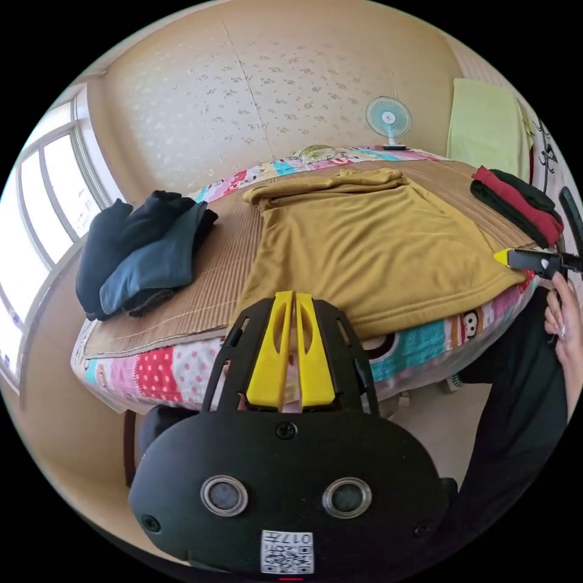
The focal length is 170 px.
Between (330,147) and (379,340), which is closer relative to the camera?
(379,340)

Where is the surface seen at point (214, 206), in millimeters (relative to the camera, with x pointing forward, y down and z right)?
(755, -476, -413)

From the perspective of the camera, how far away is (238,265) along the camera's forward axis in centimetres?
32.6

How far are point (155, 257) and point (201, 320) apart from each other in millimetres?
204

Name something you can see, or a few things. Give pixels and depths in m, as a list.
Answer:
- mustard-yellow long-sleeve shirt (370,242): 0.273 m

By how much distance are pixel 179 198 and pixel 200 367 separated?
20.48 inches

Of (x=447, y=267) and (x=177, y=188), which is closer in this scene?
(x=447, y=267)

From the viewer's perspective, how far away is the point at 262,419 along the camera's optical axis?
49mm

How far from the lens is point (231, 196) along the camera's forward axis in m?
0.784

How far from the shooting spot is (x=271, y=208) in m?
0.444

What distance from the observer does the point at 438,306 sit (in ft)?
0.581

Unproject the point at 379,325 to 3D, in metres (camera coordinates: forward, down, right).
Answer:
(0.186, 0.032, 0.101)

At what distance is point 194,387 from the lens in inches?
8.16

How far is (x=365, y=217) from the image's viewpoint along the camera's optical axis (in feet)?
1.105

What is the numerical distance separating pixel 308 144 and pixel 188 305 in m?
1.819

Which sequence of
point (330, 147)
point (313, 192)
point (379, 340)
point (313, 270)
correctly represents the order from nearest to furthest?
point (379, 340)
point (313, 270)
point (313, 192)
point (330, 147)

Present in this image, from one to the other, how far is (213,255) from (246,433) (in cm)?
41.8

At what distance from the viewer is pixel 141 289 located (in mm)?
271
